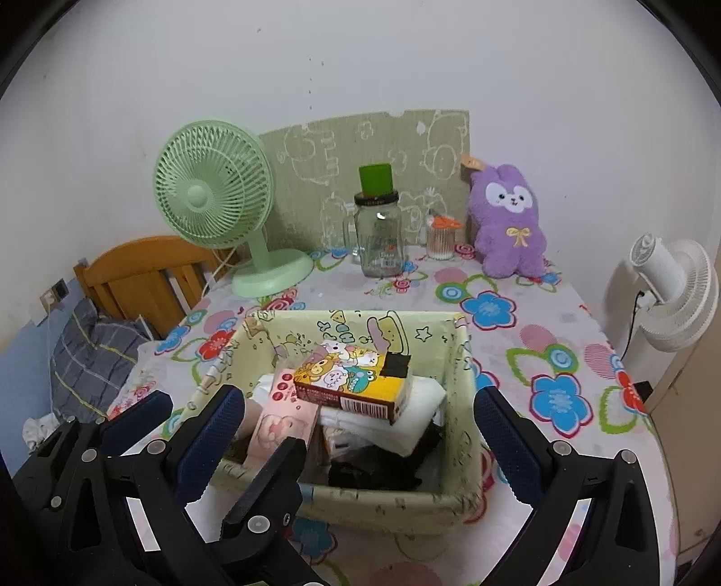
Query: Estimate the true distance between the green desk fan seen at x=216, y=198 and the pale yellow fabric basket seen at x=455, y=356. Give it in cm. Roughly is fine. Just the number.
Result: 36
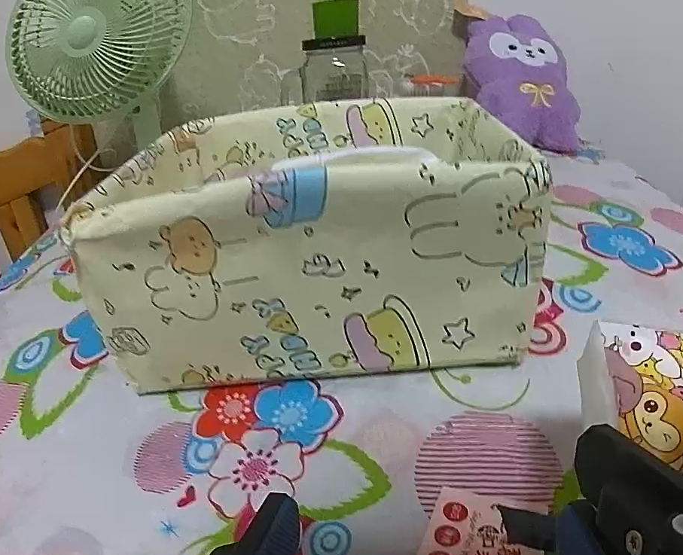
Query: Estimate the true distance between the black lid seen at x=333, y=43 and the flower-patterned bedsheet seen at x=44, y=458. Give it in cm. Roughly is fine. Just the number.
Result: 45
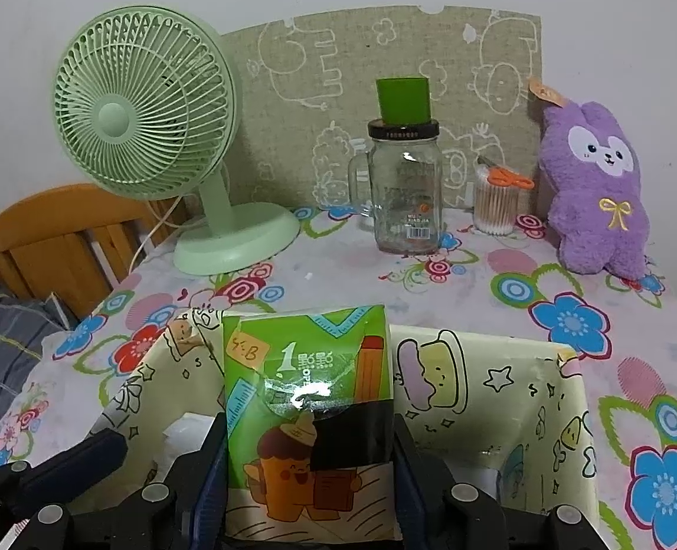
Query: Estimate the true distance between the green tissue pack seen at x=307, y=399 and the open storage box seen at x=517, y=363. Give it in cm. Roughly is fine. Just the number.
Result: 9
